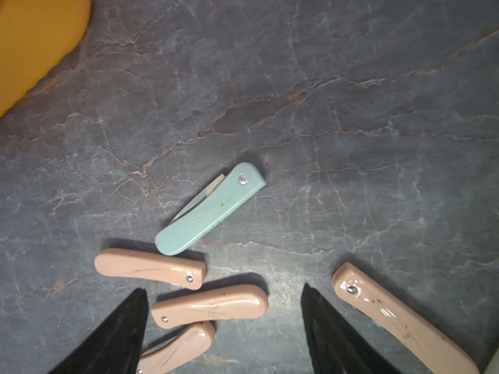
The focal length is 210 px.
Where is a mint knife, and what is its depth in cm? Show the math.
Location: (209, 208)
Edge pixels: (158, 249), (257, 170)
Apparent span = sqrt((257 - 158)**2 + (249 - 170)**2) = 127 px
Real span ~ 9.6 cm
Distance from the camera = focal length * real span / apparent span = 210 * 9.6 / 127 = 15.9 cm
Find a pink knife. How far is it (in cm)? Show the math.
Location: (150, 267)
Edge pixels: (148, 279), (152, 253)
Apparent span = sqrt((152 - 148)**2 + (279 - 253)**2) = 26 px
Real span ~ 2.1 cm
Distance from the camera = focal length * real span / apparent span = 210 * 2.1 / 26 = 17.0 cm
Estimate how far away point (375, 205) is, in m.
0.134
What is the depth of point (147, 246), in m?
0.178
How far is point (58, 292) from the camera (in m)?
0.210
